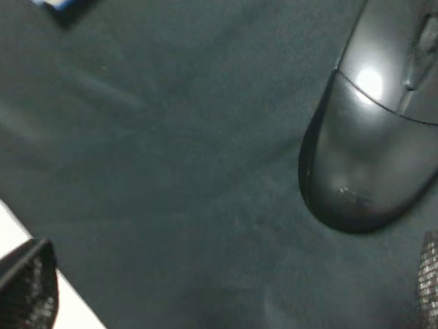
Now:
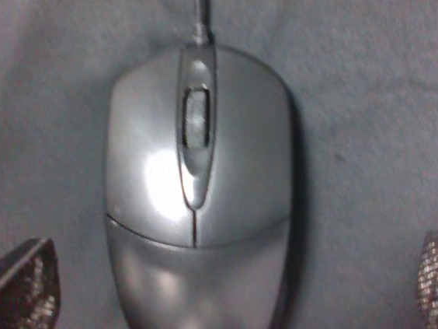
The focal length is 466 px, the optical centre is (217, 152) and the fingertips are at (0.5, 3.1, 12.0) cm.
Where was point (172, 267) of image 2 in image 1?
[371, 119]
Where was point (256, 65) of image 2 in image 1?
out of view
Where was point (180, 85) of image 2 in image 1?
[425, 7]
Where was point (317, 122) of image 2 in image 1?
out of view
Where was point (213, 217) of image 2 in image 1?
[420, 100]
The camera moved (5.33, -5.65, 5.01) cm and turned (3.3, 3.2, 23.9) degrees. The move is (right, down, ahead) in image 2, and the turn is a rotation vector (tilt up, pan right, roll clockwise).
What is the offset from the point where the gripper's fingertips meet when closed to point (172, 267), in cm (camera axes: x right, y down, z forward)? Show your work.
Same point in image 1: (371, 119)
Lens distortion: small
Corrected for the turn = (371, 119) rotated by (-3.3, -3.2, -23.9) degrees = (322, 92)
Disparity in y = 92 - 267 = -175 px
Pixels from centre = 92 - 152 = -60 px
Depth = (focal length * move down - pixels from centre * move ahead) / disparity = (466 * (-5.65) - (-60) * 5.01) / (-175) = (-2632.9 - (-300.6)) / (-175) = -2332.3 / (-175) = 13.3 cm
Right of the camera = (x - centre x) * depth / focal length = (172 - 217) * 13.3 / 466 = -1.3 cm
Down from the camera = (y - centre y) * depth / focal length = (267 - 152) * 13.3 / 466 = 3.3 cm
Offset = (right, down, depth) - fingertips = (-1.3, 3.3, 13.3) - (0.5, 3.1, 12.0) = (-1.8, 0.2, 1.3) cm
If I closed now, would that point be between the fingertips? maybe
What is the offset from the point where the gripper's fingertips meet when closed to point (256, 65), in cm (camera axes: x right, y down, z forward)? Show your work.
Same point in image 1: out of view, so can't triangulate
Estimated depth ≈ 14.7 cm
Right of the camera = (x - centre x) * depth / focal length = (256 - 217) * 14.7 / 466 = 1.2 cm
Down from the camera = (y - centre y) * depth / focal length = (65 - 152) * 14.7 / 466 = -2.7 cm
Offset = (right, down, depth) - fingertips = (1.2, -2.7, 14.7) - (0.5, 3.1, 12.0) = (0.7, -5.8, 2.7) cm
If I closed now, would that point be between the fingertips? no
